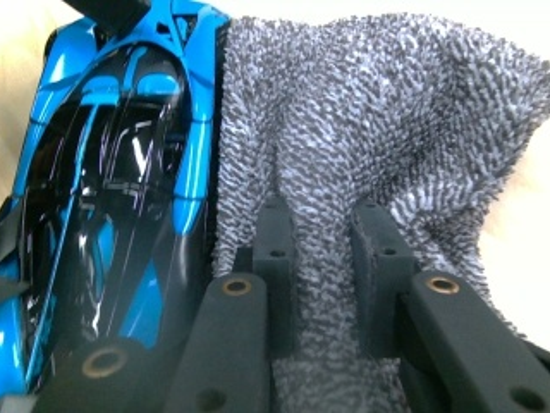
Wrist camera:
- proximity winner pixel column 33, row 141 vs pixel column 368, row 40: pixel column 368, row 40
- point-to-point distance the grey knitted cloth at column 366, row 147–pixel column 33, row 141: 103 mm
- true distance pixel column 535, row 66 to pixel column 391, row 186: 42 mm
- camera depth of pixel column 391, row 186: 88 mm
